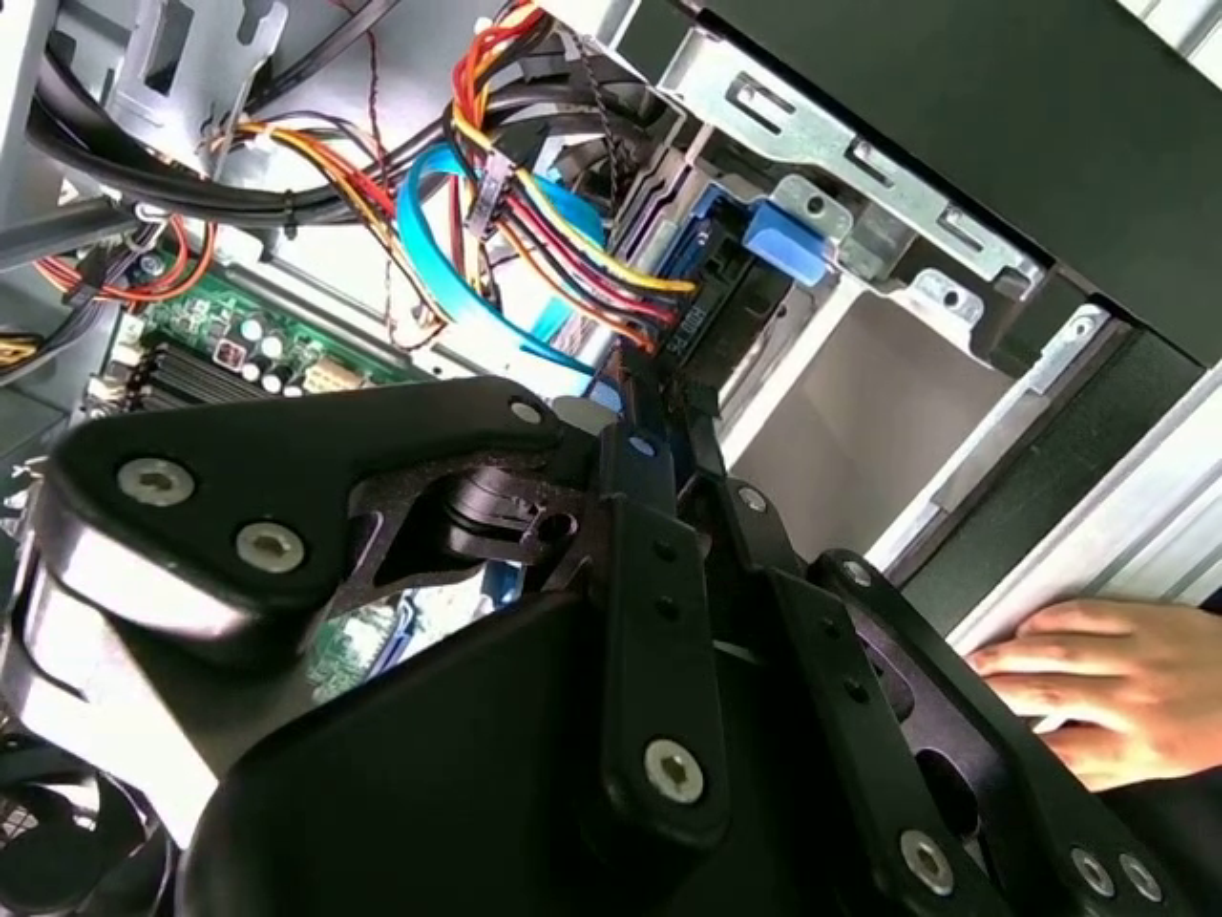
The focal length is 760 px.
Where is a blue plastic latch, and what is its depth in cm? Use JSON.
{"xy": [795, 249], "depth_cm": 14.9}
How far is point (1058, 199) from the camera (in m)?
0.135
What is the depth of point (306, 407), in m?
0.087
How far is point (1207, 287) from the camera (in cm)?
14.2
